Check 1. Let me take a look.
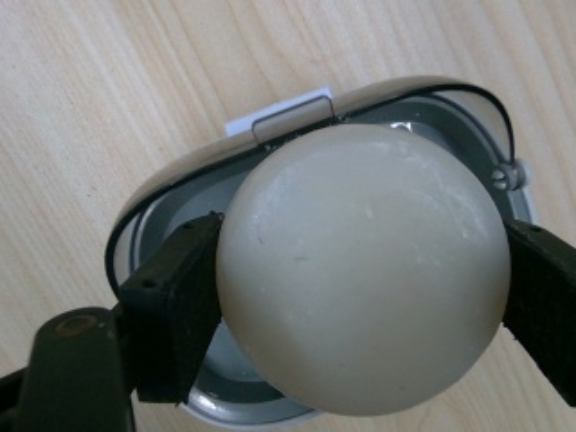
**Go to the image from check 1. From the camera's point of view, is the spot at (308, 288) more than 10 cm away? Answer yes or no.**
No.

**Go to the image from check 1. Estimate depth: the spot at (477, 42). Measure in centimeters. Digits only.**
15.6

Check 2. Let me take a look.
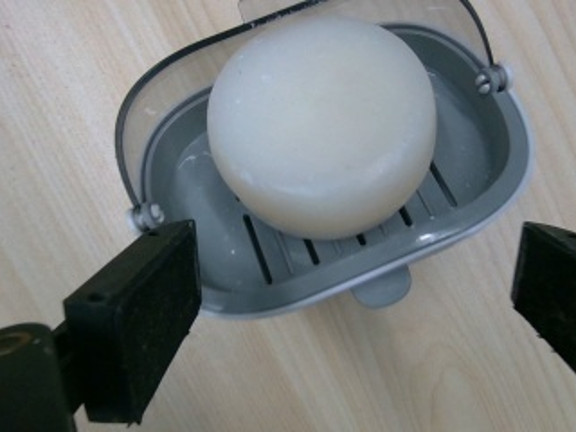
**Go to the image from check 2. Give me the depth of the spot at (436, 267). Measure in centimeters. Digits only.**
17.4

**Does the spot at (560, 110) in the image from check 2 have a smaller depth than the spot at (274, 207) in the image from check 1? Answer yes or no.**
No.

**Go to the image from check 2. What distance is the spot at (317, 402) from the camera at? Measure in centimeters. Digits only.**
17.9

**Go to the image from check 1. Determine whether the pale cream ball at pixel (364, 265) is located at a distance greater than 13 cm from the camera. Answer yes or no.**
No.

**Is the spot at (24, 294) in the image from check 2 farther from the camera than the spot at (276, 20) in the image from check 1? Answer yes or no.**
Yes.

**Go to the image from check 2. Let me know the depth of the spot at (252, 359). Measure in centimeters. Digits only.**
17.7

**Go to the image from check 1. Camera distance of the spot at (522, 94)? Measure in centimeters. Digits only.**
16.0

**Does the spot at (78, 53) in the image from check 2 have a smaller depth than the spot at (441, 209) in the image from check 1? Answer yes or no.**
No.

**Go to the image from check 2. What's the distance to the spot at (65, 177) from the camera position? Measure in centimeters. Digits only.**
17.1

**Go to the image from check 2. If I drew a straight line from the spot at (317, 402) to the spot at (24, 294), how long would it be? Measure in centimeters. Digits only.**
13.6

